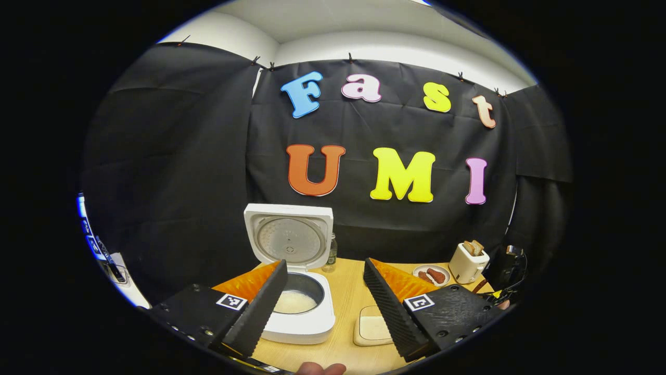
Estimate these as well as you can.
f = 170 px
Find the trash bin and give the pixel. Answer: I can't see the trash bin here.
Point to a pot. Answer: column 294, row 301
